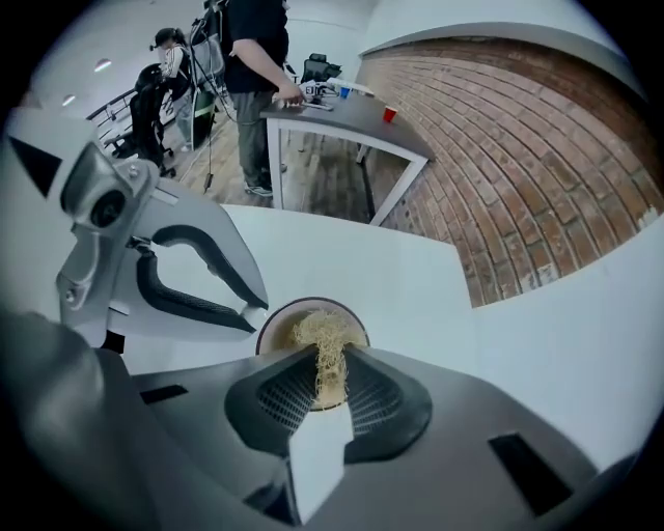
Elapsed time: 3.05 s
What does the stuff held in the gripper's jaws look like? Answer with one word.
Noodles
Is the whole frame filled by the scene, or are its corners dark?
The corners are dark, with the scene showing inside a rounded, fisheye-like view.
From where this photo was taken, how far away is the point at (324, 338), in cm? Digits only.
10.3
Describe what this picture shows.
A gripper holds a pale, stringy clump over a round container on a white surface, with people, a table and a brick wall in the background.
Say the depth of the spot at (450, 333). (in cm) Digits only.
22.3
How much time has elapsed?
The elapsed time is 3.05 s.
